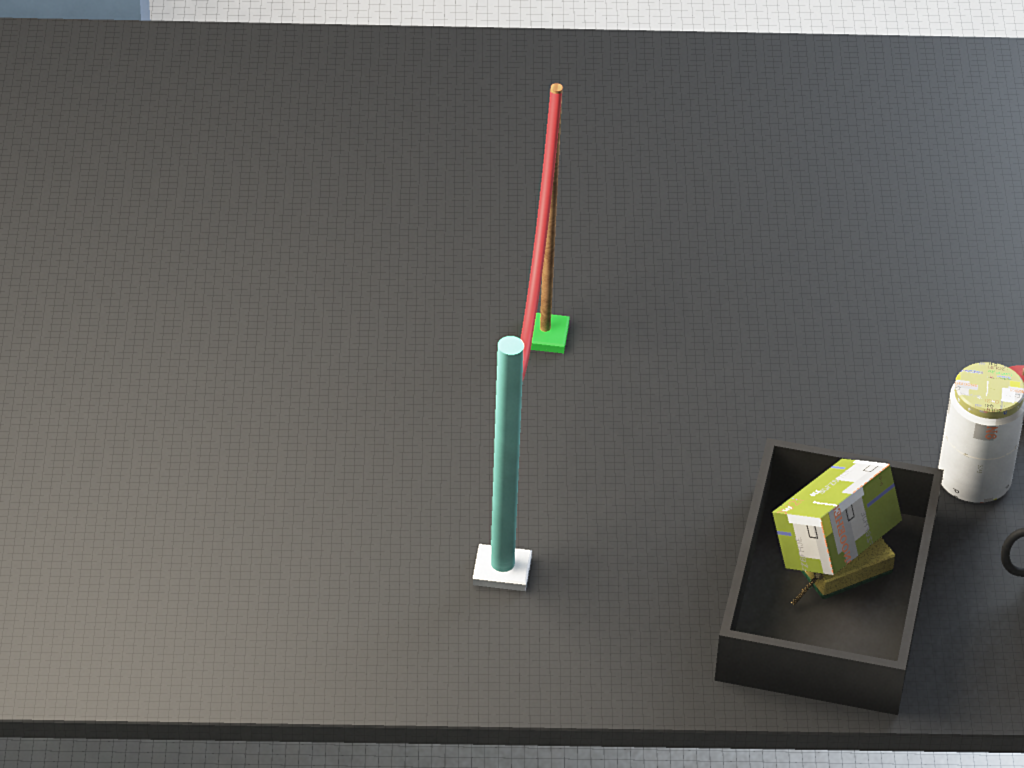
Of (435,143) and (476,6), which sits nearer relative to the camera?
(435,143)

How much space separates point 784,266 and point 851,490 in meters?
0.498

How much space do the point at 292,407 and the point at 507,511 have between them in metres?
0.377

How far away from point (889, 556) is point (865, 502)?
0.256 feet

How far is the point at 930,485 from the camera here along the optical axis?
400.4 centimetres

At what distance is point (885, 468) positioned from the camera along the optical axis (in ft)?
12.933

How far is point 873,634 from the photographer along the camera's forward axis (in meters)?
3.917

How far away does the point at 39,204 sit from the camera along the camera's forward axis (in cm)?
437.2

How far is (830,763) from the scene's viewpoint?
15.498 ft

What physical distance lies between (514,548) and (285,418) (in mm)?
356

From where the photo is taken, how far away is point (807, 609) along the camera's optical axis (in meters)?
3.940

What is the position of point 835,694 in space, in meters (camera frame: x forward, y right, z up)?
(3.840, 0.346, -0.332)

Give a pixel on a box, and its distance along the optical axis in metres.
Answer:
(837, 516), 3.884 metres

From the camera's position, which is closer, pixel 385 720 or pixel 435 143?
pixel 385 720

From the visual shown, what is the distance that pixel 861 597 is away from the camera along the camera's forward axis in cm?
395.5

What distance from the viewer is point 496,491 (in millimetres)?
3864

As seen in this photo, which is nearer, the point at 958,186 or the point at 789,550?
the point at 789,550

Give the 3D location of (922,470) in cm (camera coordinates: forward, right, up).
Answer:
(399.4, 45.7, -9.6)
